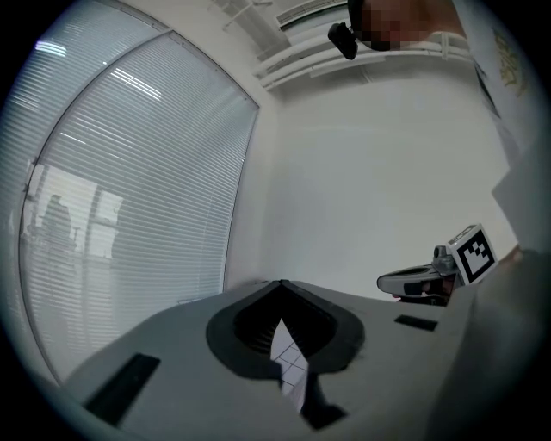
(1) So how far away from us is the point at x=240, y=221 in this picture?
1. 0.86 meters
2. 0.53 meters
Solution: 1
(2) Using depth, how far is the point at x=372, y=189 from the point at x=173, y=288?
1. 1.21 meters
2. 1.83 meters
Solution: 1
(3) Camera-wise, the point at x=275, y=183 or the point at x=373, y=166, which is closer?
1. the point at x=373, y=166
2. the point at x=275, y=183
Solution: 1
